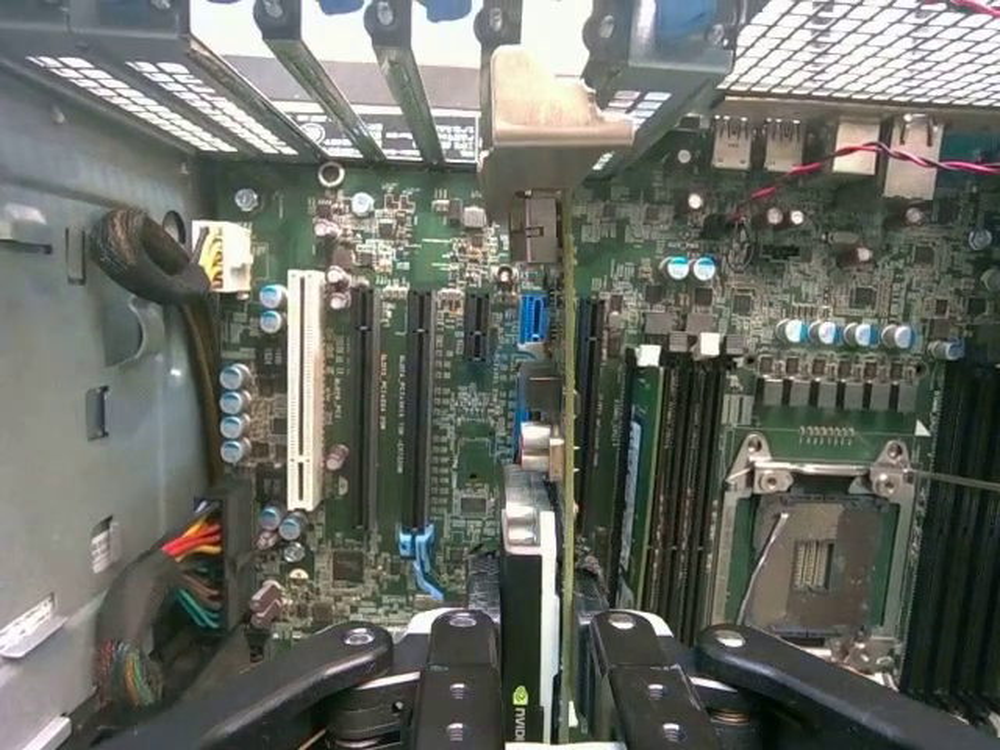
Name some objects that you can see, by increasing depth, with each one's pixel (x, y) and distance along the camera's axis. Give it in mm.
1. black cable bundle: [130, 247]; 161 mm
2. black cable bundle: [125, 675]; 169 mm
3. green RAM module: [642, 432]; 211 mm
4. green motherboard: [732, 352]; 212 mm

